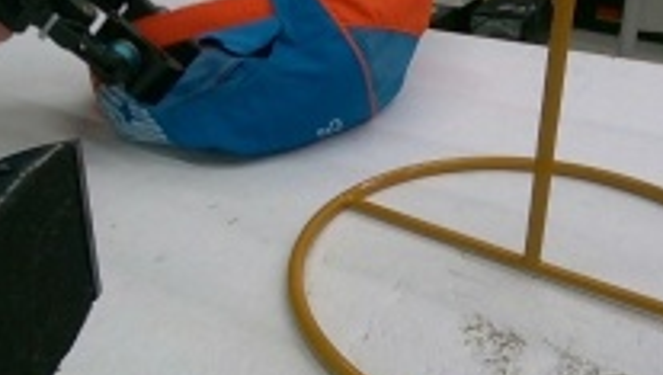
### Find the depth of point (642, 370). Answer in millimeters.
191

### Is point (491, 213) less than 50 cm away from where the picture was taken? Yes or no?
Yes

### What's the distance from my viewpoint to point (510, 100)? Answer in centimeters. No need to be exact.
37

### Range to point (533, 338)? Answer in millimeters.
205

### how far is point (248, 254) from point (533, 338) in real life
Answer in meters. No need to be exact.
0.10

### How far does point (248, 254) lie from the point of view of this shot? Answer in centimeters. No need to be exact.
24

